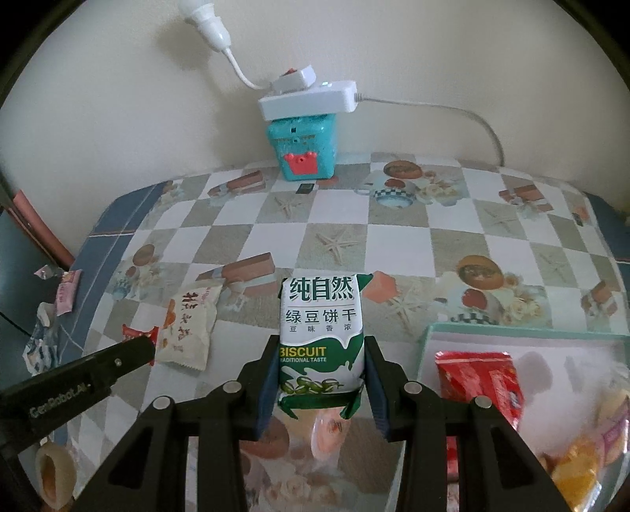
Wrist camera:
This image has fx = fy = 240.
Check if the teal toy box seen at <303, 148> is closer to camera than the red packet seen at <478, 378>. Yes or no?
no
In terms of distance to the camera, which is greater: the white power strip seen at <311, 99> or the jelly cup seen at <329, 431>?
white power strip
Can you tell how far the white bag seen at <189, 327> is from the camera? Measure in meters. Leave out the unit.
0.196
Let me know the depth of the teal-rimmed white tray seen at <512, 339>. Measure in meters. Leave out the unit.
0.145
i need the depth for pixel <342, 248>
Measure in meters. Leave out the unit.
0.237
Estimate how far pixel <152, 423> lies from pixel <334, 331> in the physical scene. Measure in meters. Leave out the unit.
0.086
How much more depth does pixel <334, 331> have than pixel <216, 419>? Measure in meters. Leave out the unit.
0.050
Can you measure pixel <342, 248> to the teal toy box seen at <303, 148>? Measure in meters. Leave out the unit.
0.134
